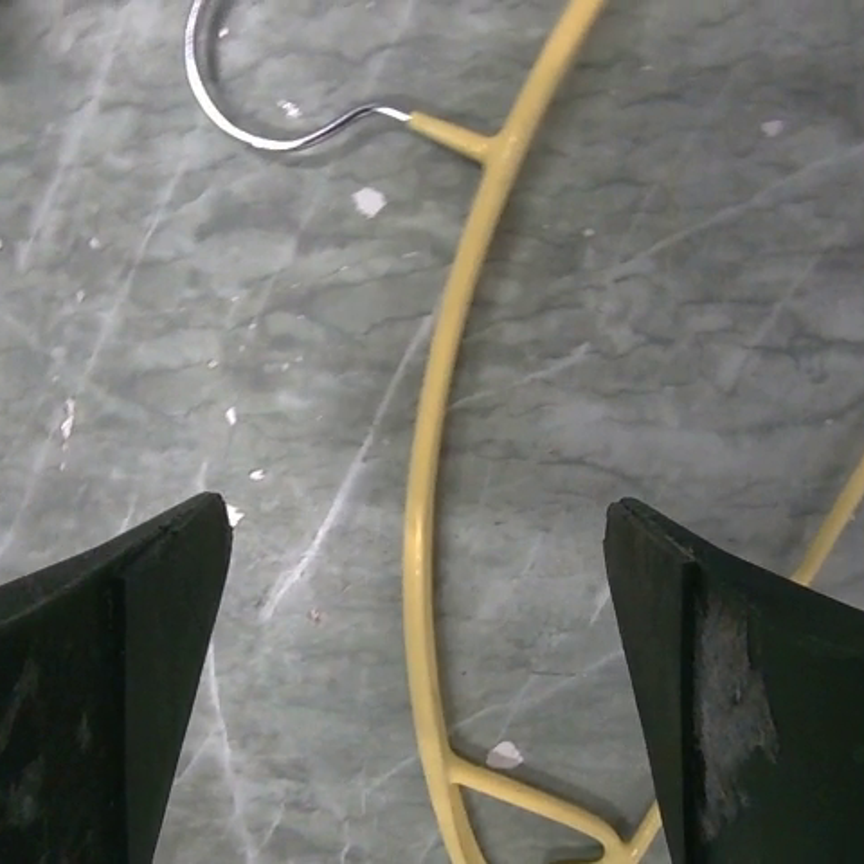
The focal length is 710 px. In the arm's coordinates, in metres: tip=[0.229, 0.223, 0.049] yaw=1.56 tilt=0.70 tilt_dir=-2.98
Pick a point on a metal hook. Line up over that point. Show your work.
Metal hook: at (216, 112)
Spot straight below the gripper: (453, 460)
Offset right in the image ≈ -0.061 m
Offset up in the image ≈ 0.089 m
Image right, in the arm's axes = (cos(yaw), sin(yaw)) = (cos(1.56), sin(1.56)) = (0.011, 1.000)
Image up, in the arm's axes = (-sin(yaw), cos(yaw)) = (-1.000, 0.011)
Move = offset right * image right + offset up * image up = -0.061 * (0.011, 1.000) + 0.089 * (-1.000, 0.011) = (-0.090, -0.060) m
New position = tip + move = (0.229, 0.223) + (-0.090, -0.060) = (0.139, 0.163) m
Distance to move = sqrt((-0.090)^2 + (-0.060)^2) = 0.108 m
Already lined up (within 0.02 m)? 0.108 >= 0.02, so no
